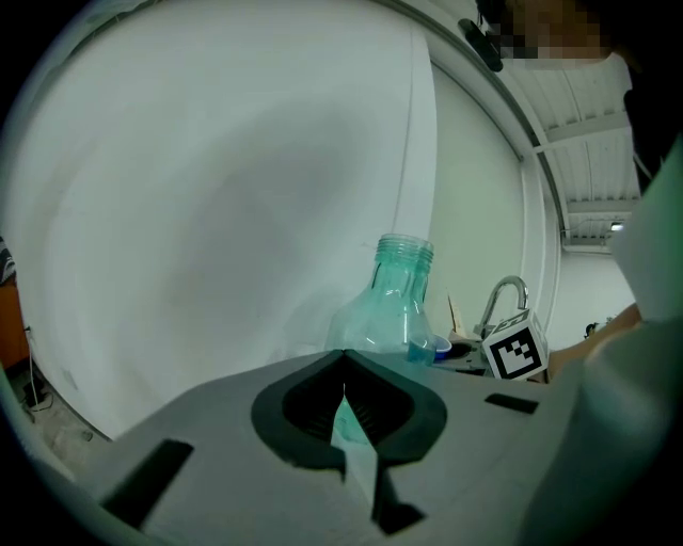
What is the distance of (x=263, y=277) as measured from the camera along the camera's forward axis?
235 mm

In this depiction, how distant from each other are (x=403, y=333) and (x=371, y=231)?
7.43 inches

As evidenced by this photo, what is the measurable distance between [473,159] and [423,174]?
70.2 cm

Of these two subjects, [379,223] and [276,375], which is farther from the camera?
[379,223]

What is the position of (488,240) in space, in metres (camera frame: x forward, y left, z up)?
(0.665, -0.767, 0.162)

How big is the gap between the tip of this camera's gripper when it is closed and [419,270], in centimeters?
10.2

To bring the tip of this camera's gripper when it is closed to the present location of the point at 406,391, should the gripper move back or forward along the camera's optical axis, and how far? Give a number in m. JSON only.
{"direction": "back", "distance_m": 0.054}

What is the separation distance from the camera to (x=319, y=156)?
0.792 ft

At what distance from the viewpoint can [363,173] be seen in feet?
0.876

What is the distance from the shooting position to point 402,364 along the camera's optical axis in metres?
0.085

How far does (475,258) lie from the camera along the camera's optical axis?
2.057 feet

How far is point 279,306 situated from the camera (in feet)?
0.807

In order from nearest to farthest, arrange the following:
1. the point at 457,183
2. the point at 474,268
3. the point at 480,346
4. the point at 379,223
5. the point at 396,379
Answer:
the point at 396,379, the point at 480,346, the point at 379,223, the point at 457,183, the point at 474,268

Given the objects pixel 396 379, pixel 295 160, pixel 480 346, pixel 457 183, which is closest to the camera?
pixel 396 379

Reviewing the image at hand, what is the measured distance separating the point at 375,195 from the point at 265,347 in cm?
33.1

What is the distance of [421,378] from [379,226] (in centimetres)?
25.8

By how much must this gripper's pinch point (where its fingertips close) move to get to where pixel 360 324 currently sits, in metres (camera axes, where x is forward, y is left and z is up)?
(0.040, -0.010, 0.002)

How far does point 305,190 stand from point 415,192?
227 mm

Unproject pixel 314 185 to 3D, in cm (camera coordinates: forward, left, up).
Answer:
(24.4, 4.5, 14.2)

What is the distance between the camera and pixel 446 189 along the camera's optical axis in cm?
54.0

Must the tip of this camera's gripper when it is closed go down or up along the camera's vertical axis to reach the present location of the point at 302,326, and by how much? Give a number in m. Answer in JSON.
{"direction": "down", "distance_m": 0.041}

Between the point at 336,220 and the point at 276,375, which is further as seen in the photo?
the point at 336,220

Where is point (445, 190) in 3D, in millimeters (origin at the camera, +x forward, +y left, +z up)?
(537, -414, 323)

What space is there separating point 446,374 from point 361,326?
88 millimetres

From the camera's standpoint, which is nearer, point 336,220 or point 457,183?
point 336,220

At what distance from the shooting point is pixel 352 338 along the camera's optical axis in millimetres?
145

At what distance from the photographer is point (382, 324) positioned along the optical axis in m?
0.145
